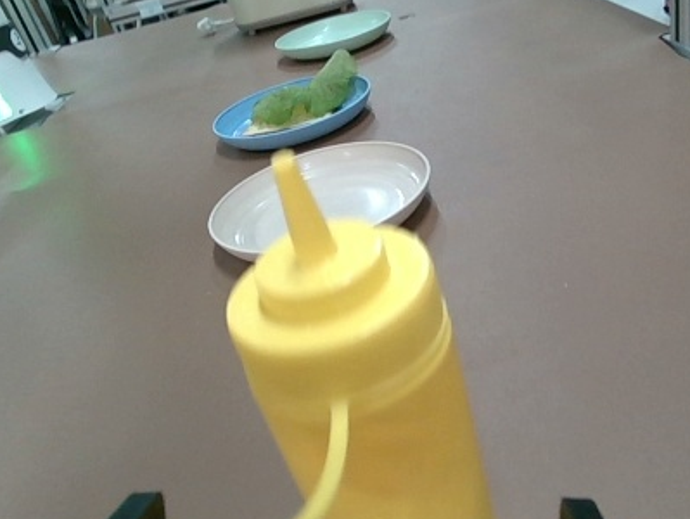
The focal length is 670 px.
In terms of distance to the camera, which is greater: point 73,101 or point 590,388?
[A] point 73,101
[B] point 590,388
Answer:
A
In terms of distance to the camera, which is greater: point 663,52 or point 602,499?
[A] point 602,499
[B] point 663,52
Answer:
B
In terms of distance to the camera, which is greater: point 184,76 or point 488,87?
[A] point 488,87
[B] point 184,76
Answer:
B
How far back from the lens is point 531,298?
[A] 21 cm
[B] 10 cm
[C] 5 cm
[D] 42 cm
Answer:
D
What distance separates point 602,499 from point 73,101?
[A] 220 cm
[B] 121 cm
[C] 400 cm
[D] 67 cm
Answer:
B
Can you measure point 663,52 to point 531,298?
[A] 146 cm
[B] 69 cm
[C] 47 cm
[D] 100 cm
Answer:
C
